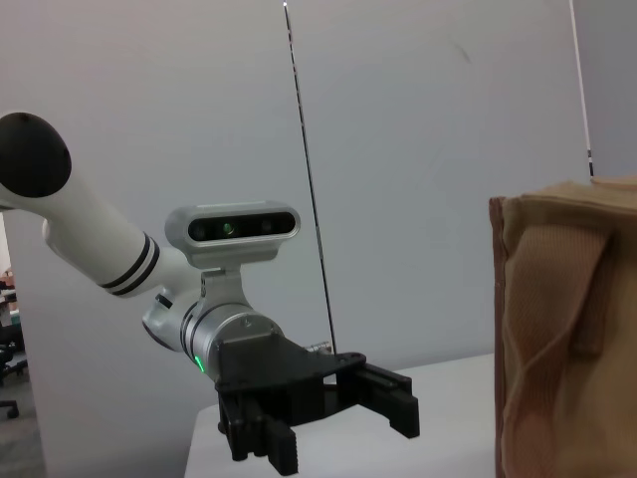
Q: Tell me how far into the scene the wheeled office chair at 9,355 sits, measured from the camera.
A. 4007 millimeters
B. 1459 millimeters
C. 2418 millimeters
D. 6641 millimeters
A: A.
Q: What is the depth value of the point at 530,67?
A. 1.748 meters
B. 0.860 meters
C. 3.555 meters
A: B.
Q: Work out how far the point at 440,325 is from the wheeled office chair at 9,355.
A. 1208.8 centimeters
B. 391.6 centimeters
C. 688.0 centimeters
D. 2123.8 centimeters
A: B.
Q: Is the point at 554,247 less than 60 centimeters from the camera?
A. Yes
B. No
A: A.
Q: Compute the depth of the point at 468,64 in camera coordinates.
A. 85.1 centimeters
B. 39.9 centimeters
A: A.
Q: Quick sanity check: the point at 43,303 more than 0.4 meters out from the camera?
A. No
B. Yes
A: B.
